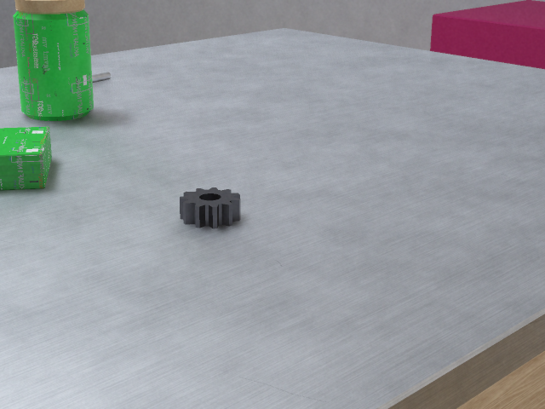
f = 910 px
Edge to edge, the gear at <209, 207> spans 43 mm.
The distance from the camera to the jar at <54, 59> is 901 mm.
As far as I can tell, the gear at <209, 207> is 642 mm from the camera.
